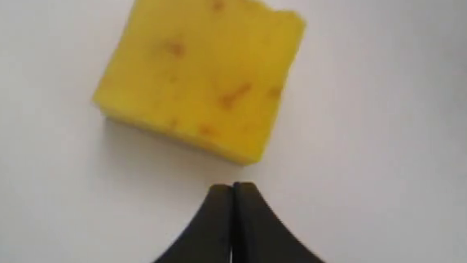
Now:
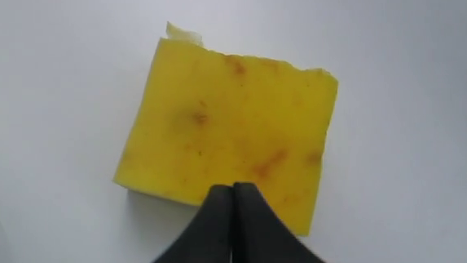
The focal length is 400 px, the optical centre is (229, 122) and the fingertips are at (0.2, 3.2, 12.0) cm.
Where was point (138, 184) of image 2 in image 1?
[115, 106]
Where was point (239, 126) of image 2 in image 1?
[212, 59]
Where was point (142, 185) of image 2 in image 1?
[118, 107]
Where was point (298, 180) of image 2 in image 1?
[259, 111]
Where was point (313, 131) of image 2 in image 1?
[277, 68]
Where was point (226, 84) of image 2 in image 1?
[204, 19]
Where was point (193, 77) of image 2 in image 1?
[174, 10]
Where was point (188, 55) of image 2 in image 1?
out of view
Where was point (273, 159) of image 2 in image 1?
[238, 91]
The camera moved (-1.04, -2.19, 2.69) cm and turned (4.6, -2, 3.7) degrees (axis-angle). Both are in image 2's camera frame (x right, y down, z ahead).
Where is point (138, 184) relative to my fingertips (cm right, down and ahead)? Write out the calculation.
Match in image 1: (115, 106)
Lens distortion: small
Without the rotation = (115, 106) rotated by (-4.6, 2, -3.7) degrees = (130, 145)
Disparity in y = 145 − 184 = -39 px
Pixels from centre = 145 − 122 = 23 px
Depth = (focal length × move down − pixels from centre × move ahead) ÷ disparity = (400 × (-2.19) − 23 × 2.69) ÷ (-39) = (-876 − 61.87) ÷ (-39) = -937.87 ÷ (-39) = 24.0 cm
Right of the camera = (x − centre x) × depth ÷ focal length = (138 − 229) × 24.0 ÷ 400 = -5.5 cm
Down from the camera = (y − centre y) × depth ÷ focal length = (184 − 122) × 24.0 ÷ 400 = 3.7 cm
From the fingertips = (right, down, depth) − fingertips = (-5.5, 3.7, 24.0) − (0.2, 3.2, 12.0) = (-5.7, 0.5, 12.0) cm
Is that point where the fingertips would close? no
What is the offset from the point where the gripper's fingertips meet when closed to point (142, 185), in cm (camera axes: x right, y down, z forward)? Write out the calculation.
Match in image 1: (118, 107)
Lens distortion: small
Without the rotation = (118, 107) rotated by (-4.6, 2, -3.7) degrees = (133, 146)
Disparity in y = 146 − 185 = -39 px
Pixels from centre = 146 − 122 = 24 px
Depth = (focal length × move down − pixels from centre × move ahead) ÷ disparity = (400 × (-2.19) − 24 × 2.69) ÷ (-39) = (-876 − 64.56) ÷ (-39) = -940.56 ÷ (-39) = 24.1 cm
Right of the camera = (x − centre x) × depth ÷ focal length = (142 − 229) × 24.1 ÷ 400 = -5.2 cm
Down from the camera = (y − centre y) × depth ÷ focal length = (185 − 122) × 24.1 ÷ 400 = 3.8 cm
From the fingertips = (right, down, depth) − fingertips = (-5.2, 3.8, 24.1) − (0.2, 3.2, 12.0) = (-5.4, 0.6, 12.1) cm
Is that point where the fingertips would close? no
